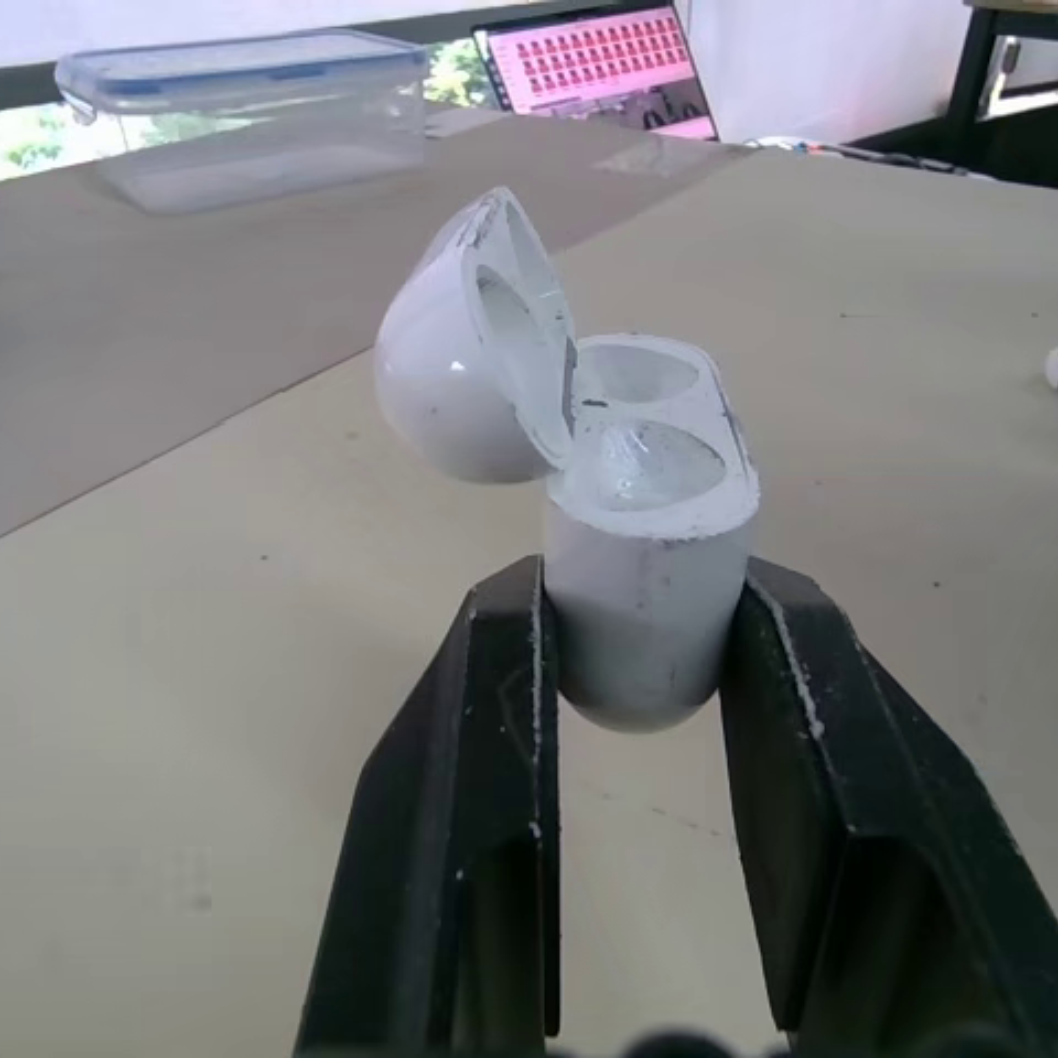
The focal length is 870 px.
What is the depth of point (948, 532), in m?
0.247
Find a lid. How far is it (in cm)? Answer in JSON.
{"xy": [164, 78], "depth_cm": 46.1}
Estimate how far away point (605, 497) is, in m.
0.080
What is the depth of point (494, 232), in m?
0.083
